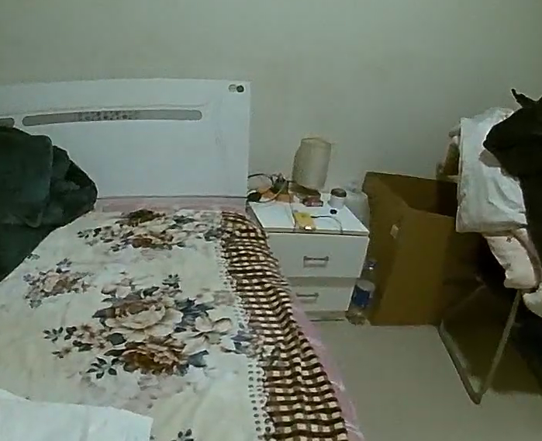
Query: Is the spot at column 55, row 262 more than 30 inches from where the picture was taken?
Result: yes
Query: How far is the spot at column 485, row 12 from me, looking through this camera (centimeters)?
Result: 190.2 centimeters
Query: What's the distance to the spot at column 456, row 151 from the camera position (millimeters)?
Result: 1798 millimeters
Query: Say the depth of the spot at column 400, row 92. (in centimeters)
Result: 195.2 centimeters
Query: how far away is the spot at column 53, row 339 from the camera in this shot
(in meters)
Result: 0.957 meters
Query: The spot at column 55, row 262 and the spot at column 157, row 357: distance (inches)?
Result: 18.9 inches
